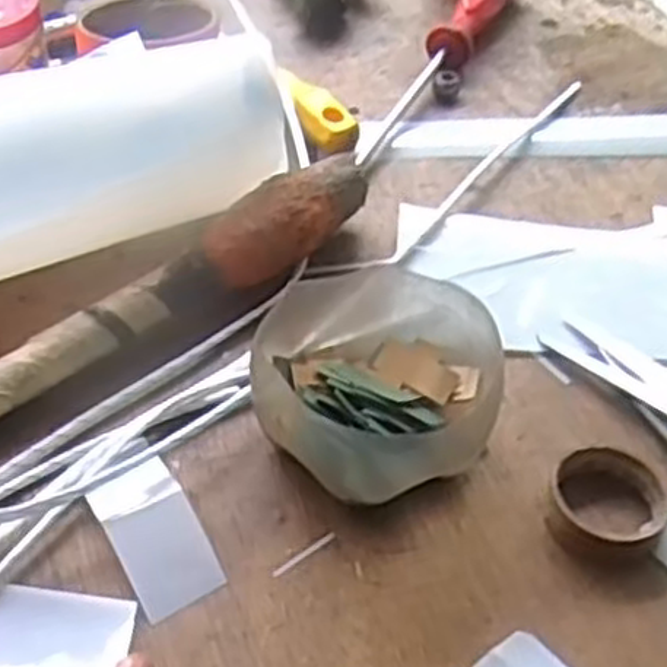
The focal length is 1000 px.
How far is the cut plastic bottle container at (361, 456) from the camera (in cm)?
39.4
